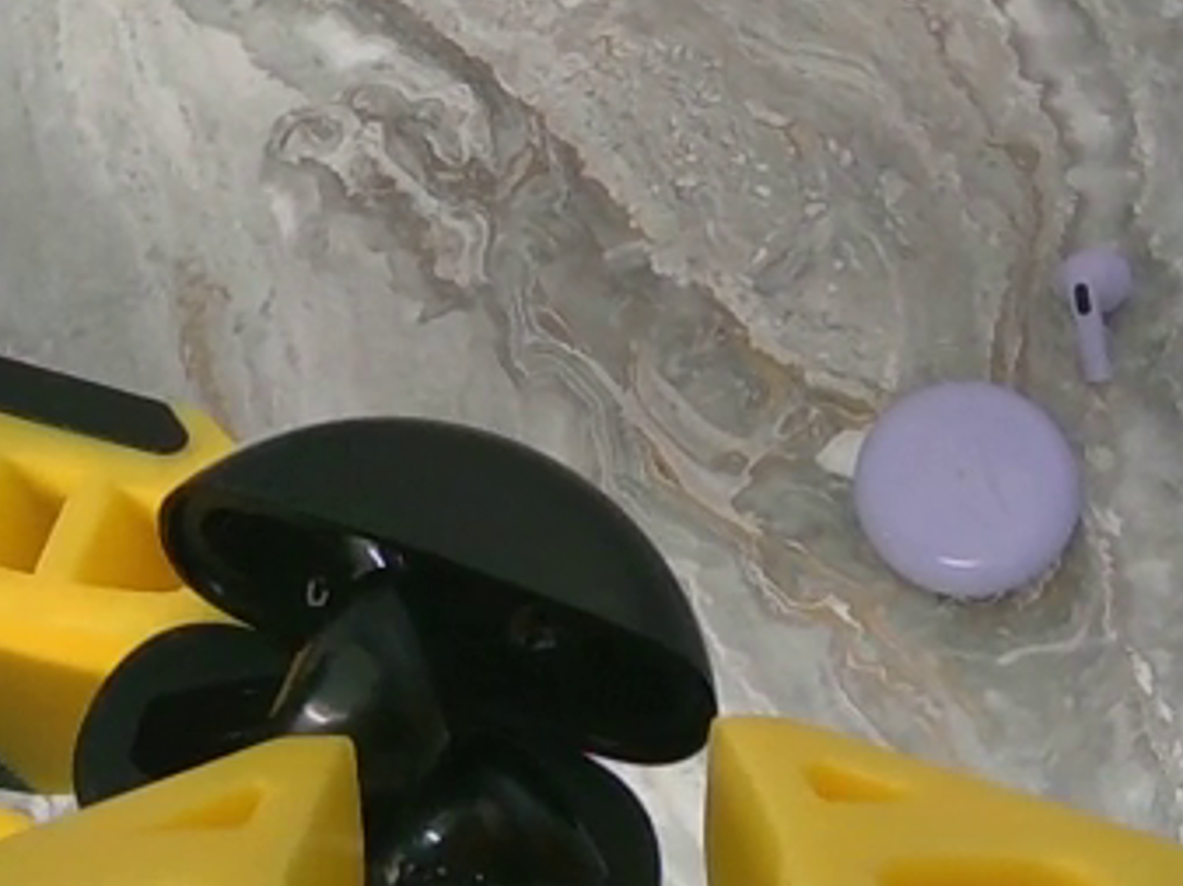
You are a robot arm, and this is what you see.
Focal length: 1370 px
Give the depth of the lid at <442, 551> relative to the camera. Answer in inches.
4.0 in
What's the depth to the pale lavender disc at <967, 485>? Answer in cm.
30.5 cm
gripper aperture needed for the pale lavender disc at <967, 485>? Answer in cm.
4.9 cm
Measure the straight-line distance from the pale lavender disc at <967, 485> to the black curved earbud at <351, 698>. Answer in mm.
236 mm
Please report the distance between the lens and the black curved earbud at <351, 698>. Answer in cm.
9.9 cm
